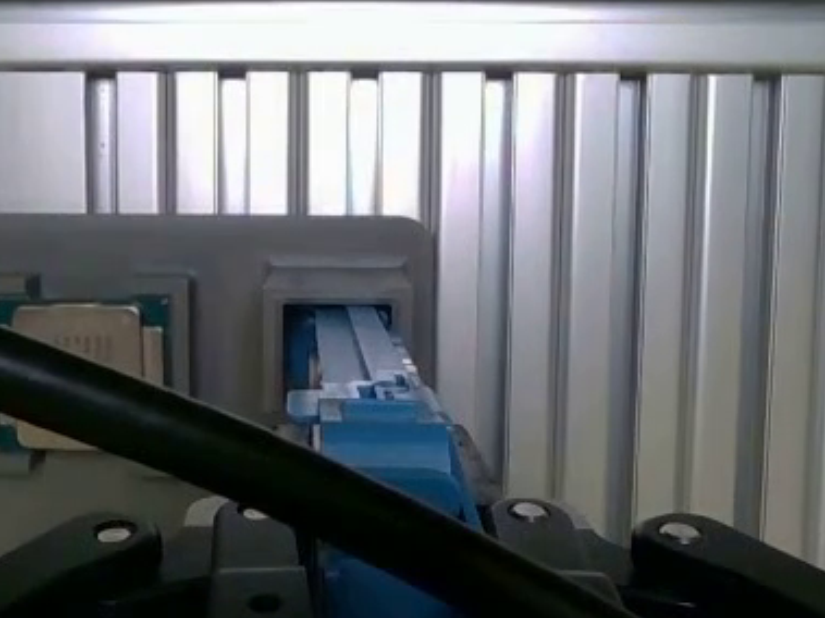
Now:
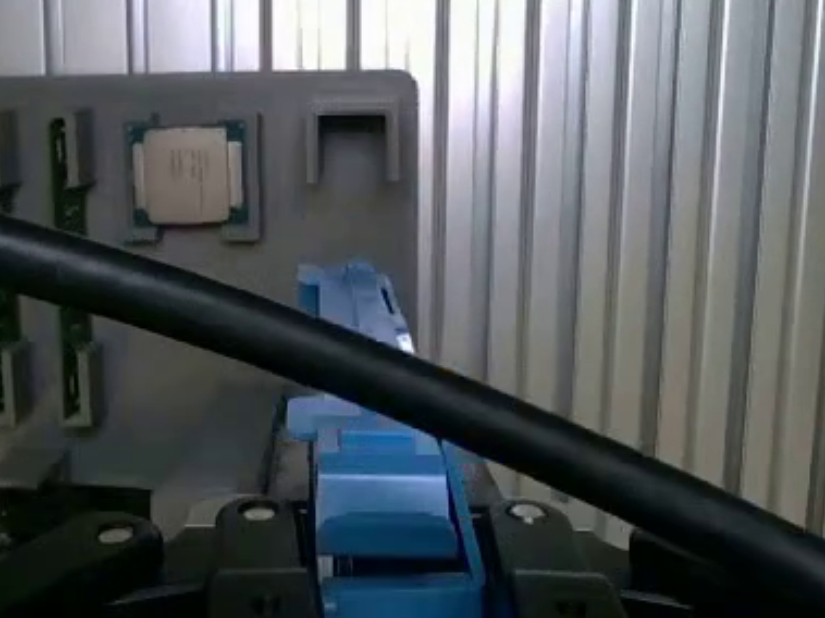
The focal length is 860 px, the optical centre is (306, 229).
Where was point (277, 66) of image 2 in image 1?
[188, 207]
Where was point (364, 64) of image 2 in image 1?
[314, 206]
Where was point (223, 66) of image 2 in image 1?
[112, 208]
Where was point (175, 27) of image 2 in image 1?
[42, 151]
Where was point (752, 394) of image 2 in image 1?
out of view
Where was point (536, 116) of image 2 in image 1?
[563, 279]
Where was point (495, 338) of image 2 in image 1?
hidden
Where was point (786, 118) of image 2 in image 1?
out of view
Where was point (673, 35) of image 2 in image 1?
[752, 164]
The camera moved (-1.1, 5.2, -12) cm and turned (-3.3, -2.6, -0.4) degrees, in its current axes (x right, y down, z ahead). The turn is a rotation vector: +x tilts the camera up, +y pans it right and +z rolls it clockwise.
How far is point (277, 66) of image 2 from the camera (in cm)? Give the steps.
In image 1: (188, 207)
Lens distortion: small
With the camera's turn undone = (188, 207) rotated by (3.3, 2.6, 0.4) degrees = (228, 157)
Parallax in y = 157 − 66 = 91 px
Pixels from centre = 157 − 229 = -72 px
Depth = (focal length × move down − pixels from centre × move ahead) ÷ parallax = (860 × 5.2 − (-72) × (-12)) ÷ 91 = (4472 − 864) ÷ 91 = 3608 ÷ 91 = 39.6 cm
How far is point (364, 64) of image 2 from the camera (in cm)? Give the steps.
In image 1: (314, 206)
Lens distortion: small
With the camera's turn undone = (314, 206) rotated by (3.3, 2.6, 0.4) degrees = (354, 156)
Parallax in y = 156 − 64 = 92 px
Pixels from centre = 156 − 229 = -73 px
Depth = (focal length × move down − pixels from centre × move ahead) ÷ parallax = (860 × 5.2 − (-73) × (-12)) ÷ 92 = (4472 − 876) ÷ 92 = 3596 ÷ 92 = 39.1 cm
